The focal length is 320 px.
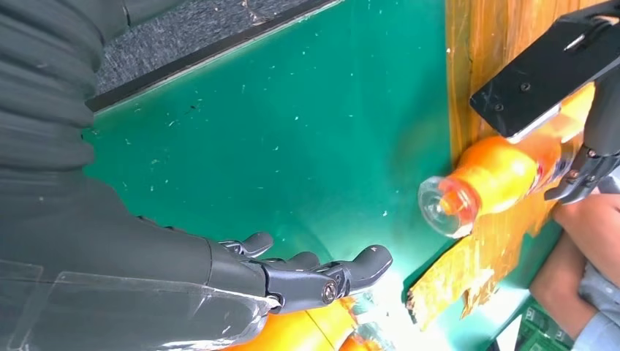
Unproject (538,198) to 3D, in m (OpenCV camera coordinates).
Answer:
(0.381, 0.032, 0.518)

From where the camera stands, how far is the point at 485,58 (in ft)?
1.008

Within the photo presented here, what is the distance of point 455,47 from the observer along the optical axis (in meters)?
0.281

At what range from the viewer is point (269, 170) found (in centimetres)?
22.9

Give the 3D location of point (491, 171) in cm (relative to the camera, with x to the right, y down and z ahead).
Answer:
(17.6, -0.8, 30.1)

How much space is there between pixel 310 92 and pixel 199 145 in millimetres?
84

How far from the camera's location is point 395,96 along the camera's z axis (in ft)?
0.873

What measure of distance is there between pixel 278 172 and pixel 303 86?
64 mm

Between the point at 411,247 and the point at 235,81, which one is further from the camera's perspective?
the point at 411,247

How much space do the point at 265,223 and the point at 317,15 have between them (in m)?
0.152

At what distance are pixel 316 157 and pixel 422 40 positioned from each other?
13.1 centimetres

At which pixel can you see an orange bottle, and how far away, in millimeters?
[497,176], 299 millimeters

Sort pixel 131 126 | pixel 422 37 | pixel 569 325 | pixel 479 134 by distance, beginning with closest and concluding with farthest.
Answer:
1. pixel 131 126
2. pixel 422 37
3. pixel 479 134
4. pixel 569 325

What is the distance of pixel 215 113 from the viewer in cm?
19.3

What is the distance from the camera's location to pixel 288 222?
256mm

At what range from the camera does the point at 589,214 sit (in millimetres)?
526

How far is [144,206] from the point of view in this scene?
0.193 meters
